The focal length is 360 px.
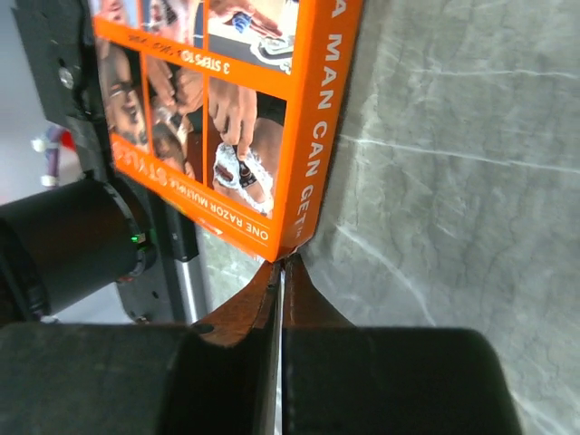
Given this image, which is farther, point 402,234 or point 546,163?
point 402,234

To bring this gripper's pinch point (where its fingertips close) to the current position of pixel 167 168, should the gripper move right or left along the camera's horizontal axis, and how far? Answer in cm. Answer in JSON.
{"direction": "left", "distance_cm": 4.7}

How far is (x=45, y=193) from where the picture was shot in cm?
18.3

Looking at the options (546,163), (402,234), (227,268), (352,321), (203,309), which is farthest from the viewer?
(203,309)

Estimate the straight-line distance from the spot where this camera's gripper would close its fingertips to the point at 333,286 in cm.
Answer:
2.5

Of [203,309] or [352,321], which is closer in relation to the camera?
[352,321]

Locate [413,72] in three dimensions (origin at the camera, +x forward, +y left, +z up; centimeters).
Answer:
(10.2, -3.4, 4.1)

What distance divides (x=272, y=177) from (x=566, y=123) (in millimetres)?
79

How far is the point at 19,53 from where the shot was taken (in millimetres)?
228

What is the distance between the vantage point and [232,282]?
19.8 centimetres

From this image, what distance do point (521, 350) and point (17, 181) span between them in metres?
0.40

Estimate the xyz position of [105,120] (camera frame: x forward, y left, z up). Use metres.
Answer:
(0.194, 0.105, 0.052)

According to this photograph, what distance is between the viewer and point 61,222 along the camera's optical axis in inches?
6.89

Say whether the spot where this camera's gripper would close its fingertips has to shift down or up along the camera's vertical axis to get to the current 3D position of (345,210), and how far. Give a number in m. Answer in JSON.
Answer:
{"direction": "up", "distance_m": 0.020}

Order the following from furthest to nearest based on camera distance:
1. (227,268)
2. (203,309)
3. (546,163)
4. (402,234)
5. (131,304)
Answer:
1. (131,304)
2. (203,309)
3. (227,268)
4. (402,234)
5. (546,163)

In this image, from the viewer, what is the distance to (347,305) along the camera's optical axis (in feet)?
0.51

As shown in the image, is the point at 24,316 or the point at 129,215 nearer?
the point at 24,316

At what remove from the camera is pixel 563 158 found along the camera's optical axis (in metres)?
0.09

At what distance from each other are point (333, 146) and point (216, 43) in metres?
0.05

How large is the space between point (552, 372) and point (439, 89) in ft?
0.32

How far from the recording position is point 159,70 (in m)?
0.12

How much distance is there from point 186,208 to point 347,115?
2.94 inches

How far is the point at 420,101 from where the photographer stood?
10.4 centimetres

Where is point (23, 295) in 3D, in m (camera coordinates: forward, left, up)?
(0.171, 0.133, -0.039)

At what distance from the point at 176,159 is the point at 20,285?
107 millimetres

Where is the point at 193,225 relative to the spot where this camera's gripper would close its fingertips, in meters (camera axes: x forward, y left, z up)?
(0.055, 0.054, 0.013)

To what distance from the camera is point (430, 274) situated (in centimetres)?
12.5
